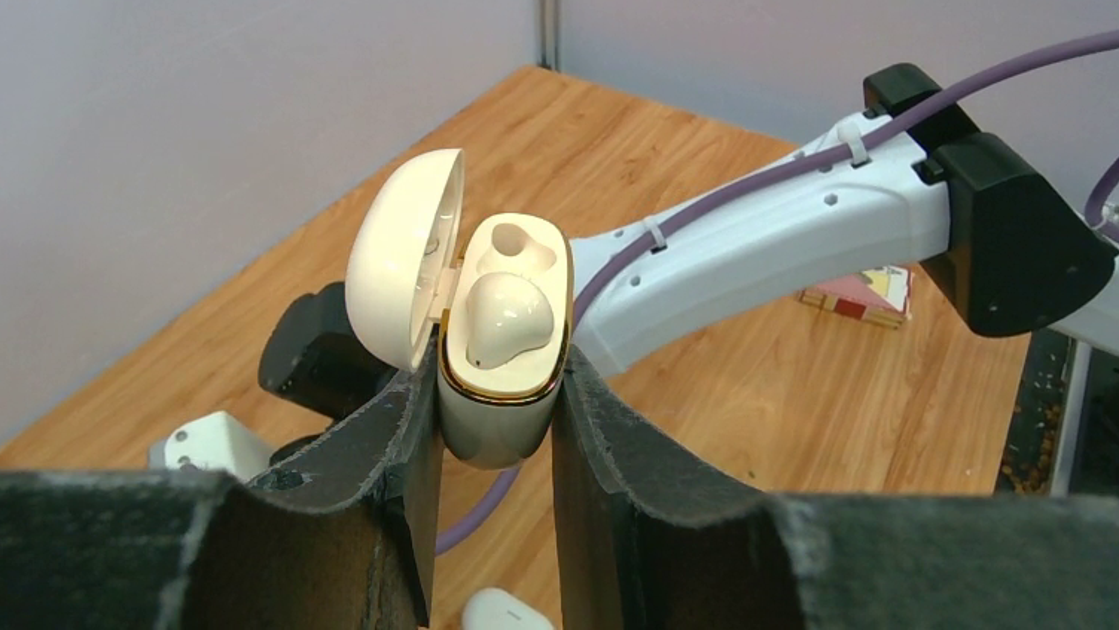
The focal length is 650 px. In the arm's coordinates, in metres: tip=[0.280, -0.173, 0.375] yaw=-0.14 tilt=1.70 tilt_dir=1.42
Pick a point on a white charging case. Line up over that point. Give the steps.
White charging case: pixel (409, 279)
Going straight down, the gripper lands at: (501, 353)
Offset right in the image ≈ -0.010 m
Offset up in the image ≈ -0.024 m (as if seen from straight overhead; perspective puts the point's pixel above the landing spot)
Image right, in the arm's axes = (cos(yaw), sin(yaw)) = (cos(-0.14), sin(-0.14)) = (0.990, -0.140)
Image up, in the arm's axes = (-sin(yaw), cos(yaw)) = (0.140, 0.990)
Move = offset right · image right + offset up · image up = -0.010 · (0.990, -0.140) + (-0.024) · (0.140, 0.990) = (-0.013, -0.022) m
New position = tip + move = (0.280, -0.173) + (-0.013, -0.022) = (0.267, -0.195) m
Length of the move = √((-0.013)² + (-0.022)²) = 0.026 m
Lined up to begin with (within 0.02 m)? 0.026 ≥ 0.02, so no
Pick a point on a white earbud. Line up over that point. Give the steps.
White earbud: pixel (511, 310)
Going straight down, the gripper lands at: (501, 353)
Offset right in the image ≈ 0.005 m
Offset up in the image ≈ -0.022 m (as if seen from straight overhead; perspective puts the point's pixel above the landing spot)
Image right, in the arm's axes = (cos(yaw), sin(yaw)) = (cos(-0.14), sin(-0.14)) = (0.990, -0.140)
Image up, in the arm's axes = (-sin(yaw), cos(yaw)) = (0.140, 0.990)
Move = offset right · image right + offset up · image up = 0.005 · (0.990, -0.140) + (-0.022) · (0.140, 0.990) = (0.002, -0.022) m
New position = tip + move = (0.280, -0.173) + (0.002, -0.022) = (0.282, -0.195) m
Length of the move = √(0.002² + (-0.022)²) = 0.022 m
Lined up to begin with (within 0.02 m)? 0.022 ≥ 0.02, so no
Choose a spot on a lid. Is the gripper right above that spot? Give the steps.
Lid: pixel (405, 239)
Going straight down, the gripper lands at: (501, 353)
Offset right in the image ≈ -0.011 m
Offset up in the image ≈ -0.017 m (as if seen from straight overhead; perspective puts the point's pixel above the landing spot)
Image right, in the arm's axes = (cos(yaw), sin(yaw)) = (cos(-0.14), sin(-0.14)) = (0.990, -0.140)
Image up, in the arm's axes = (-sin(yaw), cos(yaw)) = (0.140, 0.990)
Move = offset right · image right + offset up · image up = -0.011 · (0.990, -0.140) + (-0.017) · (0.140, 0.990) = (-0.013, -0.015) m
New position = tip + move = (0.280, -0.173) + (-0.013, -0.015) = (0.267, -0.188) m
Length of the move = √((-0.013)² + (-0.015)²) = 0.01985 m
Lined up (within 0.02 m)? 0.01985 < 0.02, so yes
